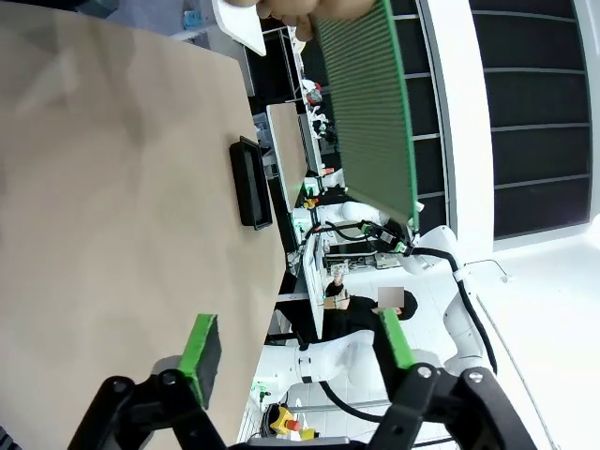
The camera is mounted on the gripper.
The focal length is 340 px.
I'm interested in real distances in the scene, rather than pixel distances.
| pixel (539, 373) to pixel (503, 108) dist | 3.3 metres |
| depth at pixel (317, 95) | 4.0 metres |
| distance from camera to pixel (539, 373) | 2.4 metres |
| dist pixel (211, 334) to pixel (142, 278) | 0.2 metres |
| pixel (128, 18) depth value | 1.4 metres |
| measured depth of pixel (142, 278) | 0.3 metres |
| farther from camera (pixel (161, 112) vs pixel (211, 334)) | pixel (161, 112) |
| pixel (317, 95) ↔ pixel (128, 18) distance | 2.8 metres |
